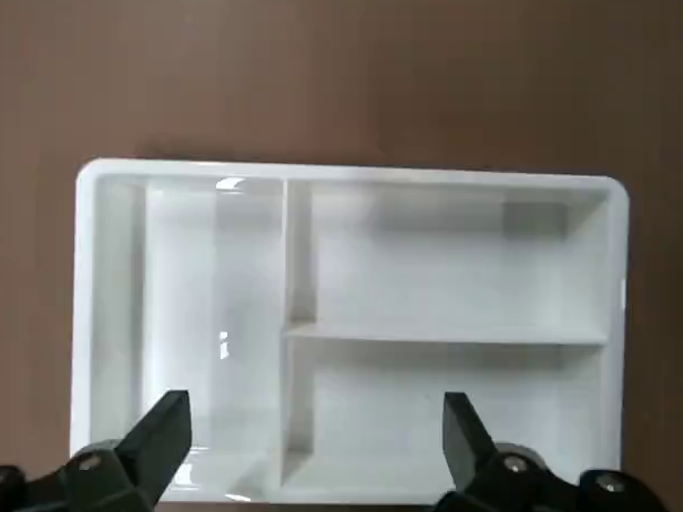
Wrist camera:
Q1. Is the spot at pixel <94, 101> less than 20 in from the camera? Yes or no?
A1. Yes.

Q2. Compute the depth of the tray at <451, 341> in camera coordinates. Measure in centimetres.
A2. 21.0 cm.

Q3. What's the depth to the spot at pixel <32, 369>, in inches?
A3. 8.3 in.

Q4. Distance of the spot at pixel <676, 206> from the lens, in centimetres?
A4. 22.0 cm.

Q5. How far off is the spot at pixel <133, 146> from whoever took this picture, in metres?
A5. 0.214 m.

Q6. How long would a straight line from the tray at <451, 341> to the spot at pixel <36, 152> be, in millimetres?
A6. 226 mm.

